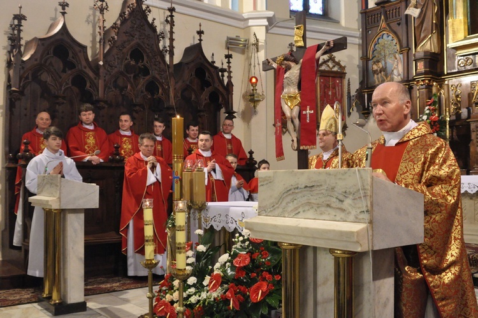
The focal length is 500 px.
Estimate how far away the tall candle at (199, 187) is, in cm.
428.5
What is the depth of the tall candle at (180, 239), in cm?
255.5
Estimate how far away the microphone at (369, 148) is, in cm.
236.9
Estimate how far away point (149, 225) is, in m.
2.979
